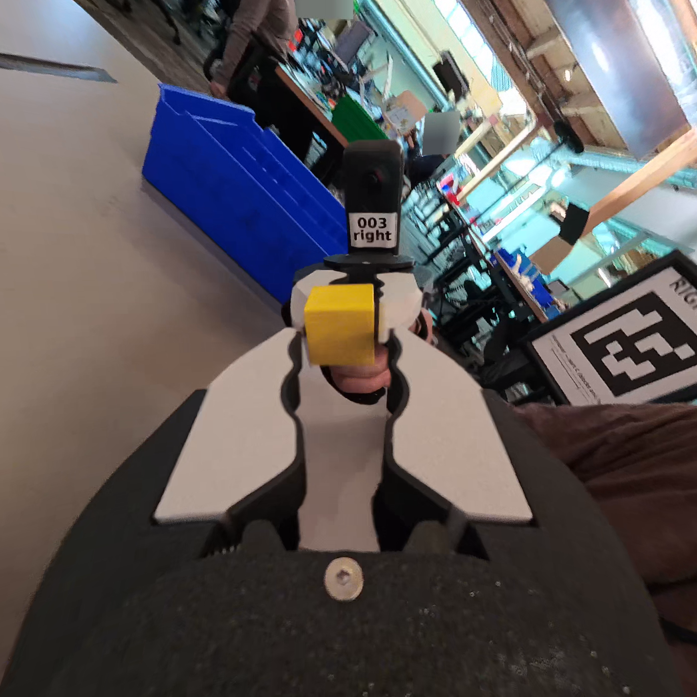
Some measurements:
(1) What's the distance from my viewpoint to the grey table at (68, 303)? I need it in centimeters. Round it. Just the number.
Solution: 25
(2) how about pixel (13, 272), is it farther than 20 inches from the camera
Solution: no
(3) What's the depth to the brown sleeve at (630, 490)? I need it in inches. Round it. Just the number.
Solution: 13
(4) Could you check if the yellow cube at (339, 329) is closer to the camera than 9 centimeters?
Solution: no
